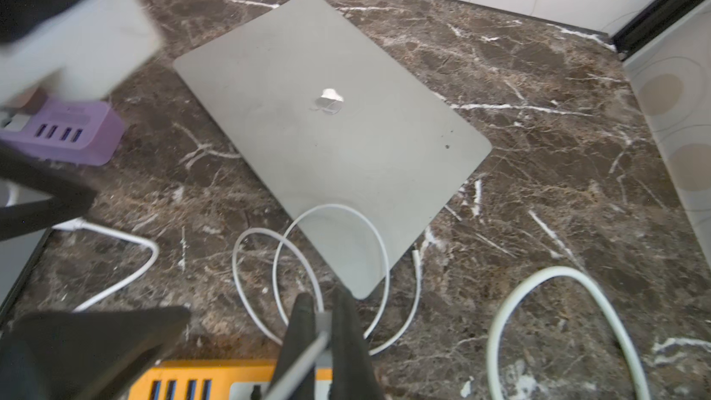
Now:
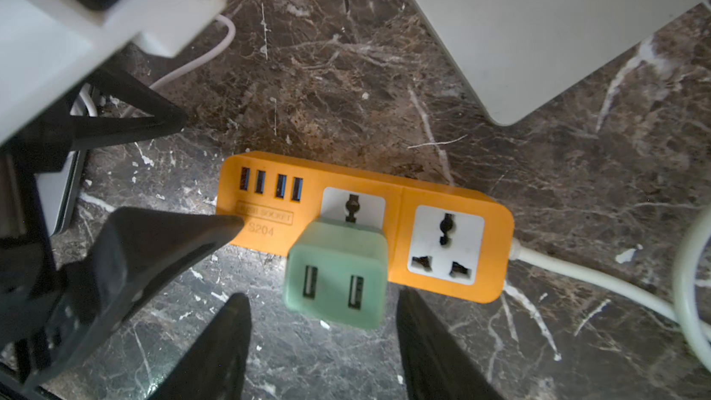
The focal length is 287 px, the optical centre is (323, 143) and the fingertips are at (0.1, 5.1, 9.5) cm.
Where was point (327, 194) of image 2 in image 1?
[234, 389]
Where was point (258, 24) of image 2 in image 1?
[178, 243]
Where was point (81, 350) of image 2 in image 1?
out of view
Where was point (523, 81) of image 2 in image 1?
[366, 264]
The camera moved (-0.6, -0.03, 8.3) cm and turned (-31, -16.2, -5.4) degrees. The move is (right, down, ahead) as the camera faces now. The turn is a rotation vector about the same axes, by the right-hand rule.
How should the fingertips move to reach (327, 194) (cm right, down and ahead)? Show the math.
Match in image 1: (234, 389)
Lens distortion: small, but non-square pixels can throw off triangulation
Depth by eye ≈ 15.7 cm
Right of the camera ≈ 0.2 cm
Down from the camera ≈ 2.6 cm
From the fingertips = (right, down, depth) − fingertips = (0.2, 2.6, 15.7) − (0.1, 5.1, 9.5) = (0.1, -2.5, 6.2) cm
Between the fingers? no
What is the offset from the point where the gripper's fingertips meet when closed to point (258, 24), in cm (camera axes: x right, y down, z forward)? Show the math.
Match in image 1: (178, 243)
Lens distortion: small, but non-square pixels can throw off triangulation
Depth by eye ≈ 19.2 cm
Right of the camera ≈ -4.3 cm
Down from the camera ≈ -7.4 cm
From the fingertips = (right, down, depth) − fingertips = (-4.3, -7.4, 19.2) − (0.1, 5.1, 9.5) = (-4.4, -12.5, 9.7) cm
Between the fingers? no
